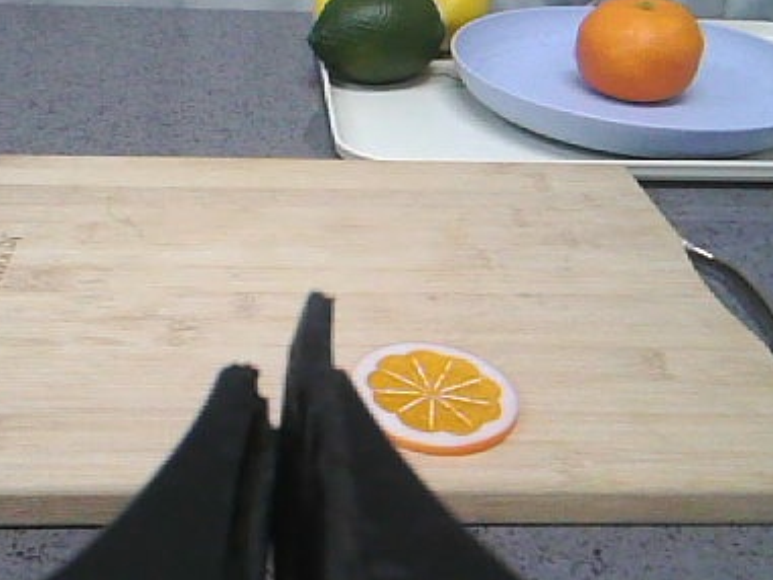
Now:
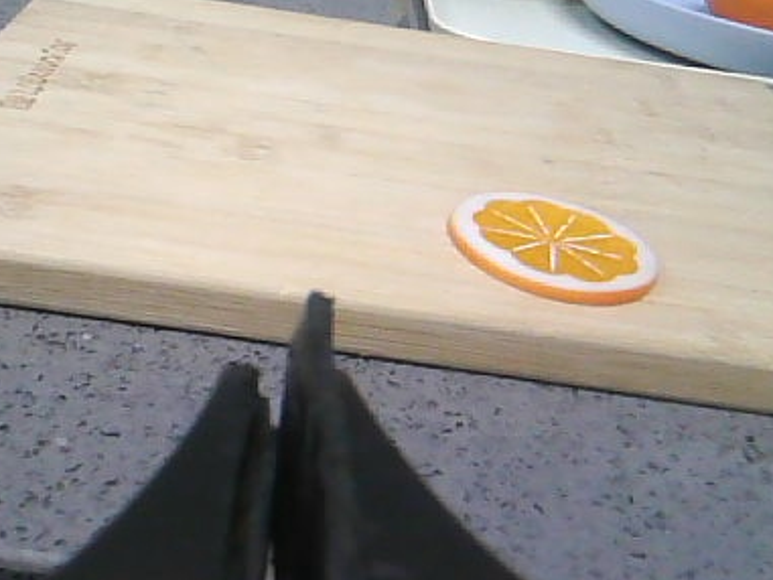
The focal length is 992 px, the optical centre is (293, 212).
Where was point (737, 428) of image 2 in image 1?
[587, 543]
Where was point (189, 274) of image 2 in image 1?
[135, 483]
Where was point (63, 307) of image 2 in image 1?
[35, 521]
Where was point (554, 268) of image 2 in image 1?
[432, 425]
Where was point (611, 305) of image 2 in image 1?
[479, 452]
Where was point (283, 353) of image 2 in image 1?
hidden
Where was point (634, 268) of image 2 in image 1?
[497, 413]
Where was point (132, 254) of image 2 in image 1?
[87, 470]
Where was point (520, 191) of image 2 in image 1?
[407, 341]
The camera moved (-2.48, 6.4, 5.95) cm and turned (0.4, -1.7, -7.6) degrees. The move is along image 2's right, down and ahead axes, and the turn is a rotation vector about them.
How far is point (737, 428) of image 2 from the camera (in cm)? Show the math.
Same point in image 1: (587, 543)
Lens distortion: small
With the camera's turn undone = (587, 543) rotated by (-0.4, 1.7, 7.6) degrees = (572, 592)
Shift in x = 572 − 737 = -165 px
Pixels from centre = 572 − 293 = 279 px
Depth = (focal length × move right − pixels from centre × move ahead) / shift = (992 × (-2.48) − 279 × 5.95) / (-165) = (-2460.16 − 1660.05) / (-165) = -4120.21 / (-165) = 25.0 cm
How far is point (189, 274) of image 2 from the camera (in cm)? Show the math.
Same point in image 1: (135, 483)
Lens distortion: small
With the camera's turn undone = (135, 483) rotated by (-0.4, 1.7, 7.6) degrees = (130, 468)
Shift in y = 468 − 274 = 194 px
Pixels from centre = 468 − 212 = 256 px
Depth = (focal length × move down − pixels from centre × move ahead) / shift = (992 × 6.4 − 256 × 5.95) / 194 = (6348.8 − 1523.2) / 194 = 4825.6 / 194 = 24.9 cm
